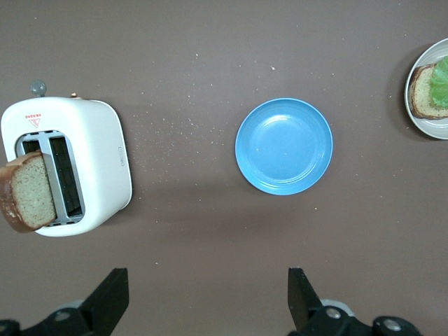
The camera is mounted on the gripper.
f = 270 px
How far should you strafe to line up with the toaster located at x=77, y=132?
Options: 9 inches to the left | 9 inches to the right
9 inches to the left
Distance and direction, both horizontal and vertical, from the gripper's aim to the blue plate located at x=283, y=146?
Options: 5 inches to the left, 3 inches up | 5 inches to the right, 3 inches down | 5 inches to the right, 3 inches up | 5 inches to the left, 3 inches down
5 inches to the right, 3 inches up
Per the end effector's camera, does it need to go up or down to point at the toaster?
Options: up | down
up
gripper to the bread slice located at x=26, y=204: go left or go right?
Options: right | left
left
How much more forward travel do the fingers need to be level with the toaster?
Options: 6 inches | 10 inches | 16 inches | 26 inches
10 inches
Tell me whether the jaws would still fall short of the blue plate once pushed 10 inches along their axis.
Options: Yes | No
Yes
